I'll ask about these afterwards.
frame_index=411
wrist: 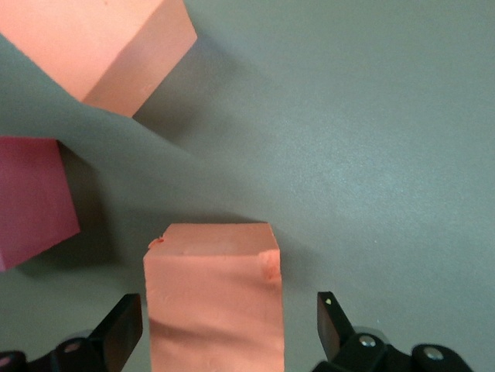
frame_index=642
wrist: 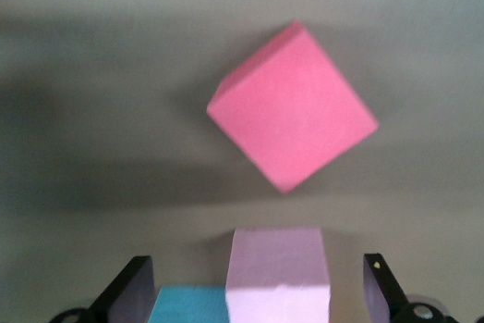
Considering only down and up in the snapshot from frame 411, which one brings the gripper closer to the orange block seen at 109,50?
up
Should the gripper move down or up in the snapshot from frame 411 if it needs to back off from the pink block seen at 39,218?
down
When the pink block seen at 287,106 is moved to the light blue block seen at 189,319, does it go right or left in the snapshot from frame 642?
left
